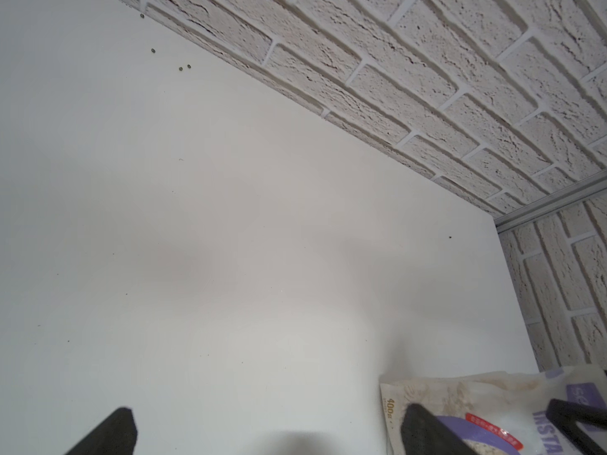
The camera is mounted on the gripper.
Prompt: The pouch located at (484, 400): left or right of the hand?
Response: Right

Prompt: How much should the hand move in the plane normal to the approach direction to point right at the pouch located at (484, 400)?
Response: Right by 8.0 inches; down by 5.9 inches

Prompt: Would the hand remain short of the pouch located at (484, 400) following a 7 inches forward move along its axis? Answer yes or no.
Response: No

